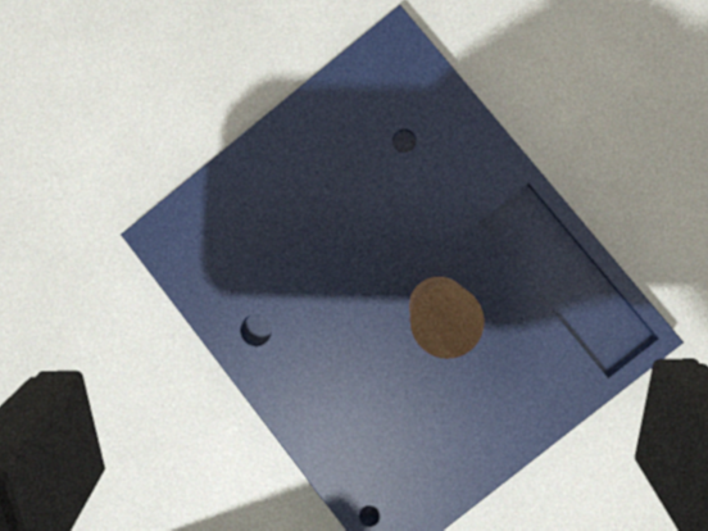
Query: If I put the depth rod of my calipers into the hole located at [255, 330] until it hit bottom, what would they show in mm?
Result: about 5 mm
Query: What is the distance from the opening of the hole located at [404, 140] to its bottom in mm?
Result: about 5 mm
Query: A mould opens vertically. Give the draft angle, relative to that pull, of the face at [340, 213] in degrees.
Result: about 90°
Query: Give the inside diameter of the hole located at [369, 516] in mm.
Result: about 7 mm
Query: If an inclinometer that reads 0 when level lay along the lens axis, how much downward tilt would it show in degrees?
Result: about 84°
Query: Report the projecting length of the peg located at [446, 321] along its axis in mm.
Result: about 33 mm
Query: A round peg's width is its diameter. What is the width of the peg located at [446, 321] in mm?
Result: about 19 mm
